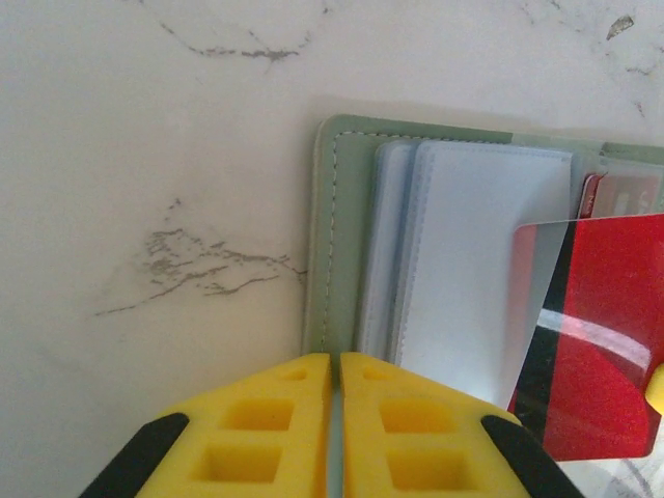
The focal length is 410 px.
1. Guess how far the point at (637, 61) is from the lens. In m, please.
0.13 metres
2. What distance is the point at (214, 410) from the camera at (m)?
0.07 metres
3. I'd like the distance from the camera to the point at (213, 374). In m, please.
0.08 metres
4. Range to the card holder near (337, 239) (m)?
0.09 metres
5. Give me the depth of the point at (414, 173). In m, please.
0.09 metres
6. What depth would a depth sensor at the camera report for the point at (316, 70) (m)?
0.08 metres
